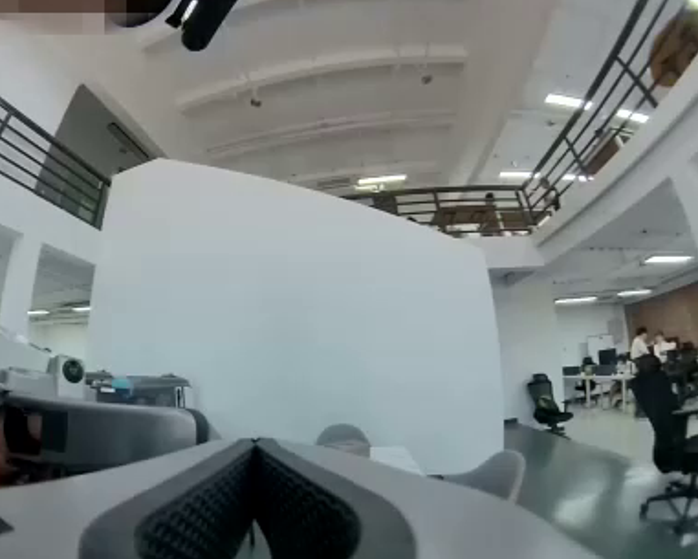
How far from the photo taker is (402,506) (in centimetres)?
6.2

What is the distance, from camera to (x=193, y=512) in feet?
0.182

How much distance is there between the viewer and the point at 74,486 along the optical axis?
37 millimetres

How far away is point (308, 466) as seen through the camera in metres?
0.082

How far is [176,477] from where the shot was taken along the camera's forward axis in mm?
58

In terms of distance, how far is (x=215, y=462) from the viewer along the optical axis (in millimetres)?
73

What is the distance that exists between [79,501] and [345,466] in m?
0.080

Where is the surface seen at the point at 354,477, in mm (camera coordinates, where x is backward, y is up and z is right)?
(-76, -60, 5)

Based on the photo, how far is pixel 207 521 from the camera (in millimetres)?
61

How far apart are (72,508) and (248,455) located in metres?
0.063

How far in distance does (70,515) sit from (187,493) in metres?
0.032

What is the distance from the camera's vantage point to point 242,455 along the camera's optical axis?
85mm

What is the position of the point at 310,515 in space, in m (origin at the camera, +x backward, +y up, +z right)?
(-0.072, -0.074, -0.007)

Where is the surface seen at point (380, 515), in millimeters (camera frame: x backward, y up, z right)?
(-59, -58, 12)

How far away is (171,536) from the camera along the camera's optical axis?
0.046 meters
